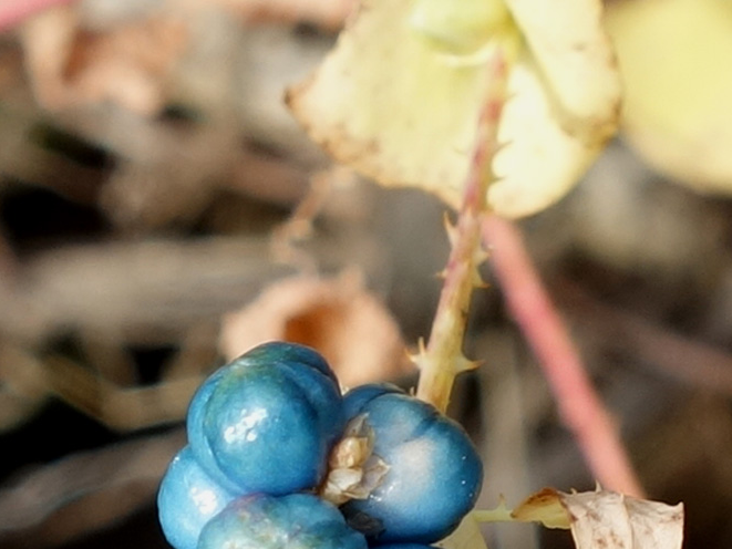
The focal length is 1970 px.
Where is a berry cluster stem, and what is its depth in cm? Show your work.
Location: (462, 252)
Edges: (436, 405), (502, 54)
Span in the image = sqrt((502 - 436)^2 + (405 - 54)^2) = 357 px
Actual span ≈ 1.1 cm
Distance = focal length * actual span / span in the image = 1970 * 1.1 / 357 = 6.1 cm
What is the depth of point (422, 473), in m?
0.052
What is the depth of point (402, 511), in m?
0.053
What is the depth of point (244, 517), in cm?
5.1
